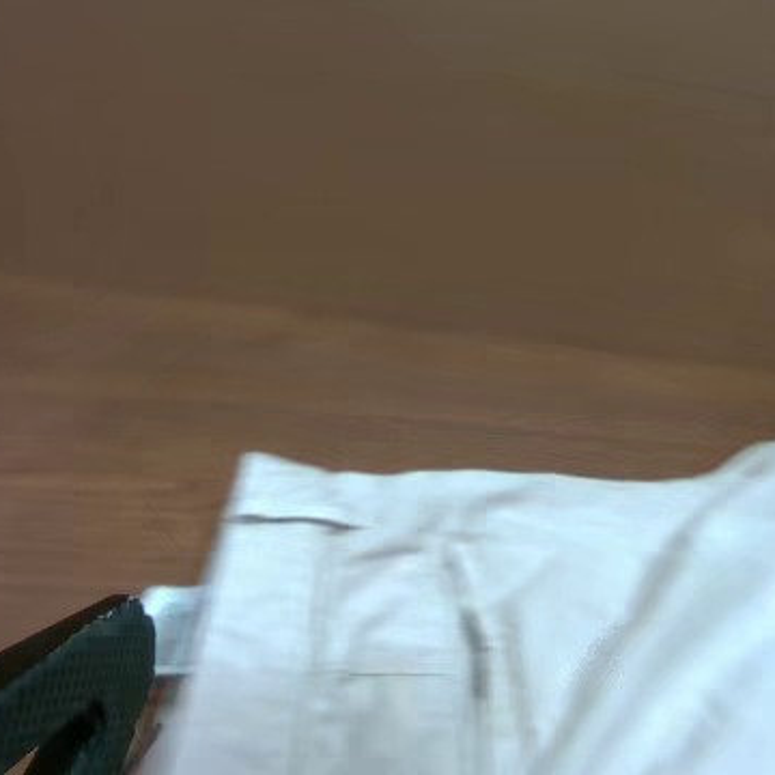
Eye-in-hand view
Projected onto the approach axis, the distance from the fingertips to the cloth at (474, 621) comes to 14.2 cm.
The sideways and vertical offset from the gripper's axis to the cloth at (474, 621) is 0.6 cm left and 13.6 cm down.
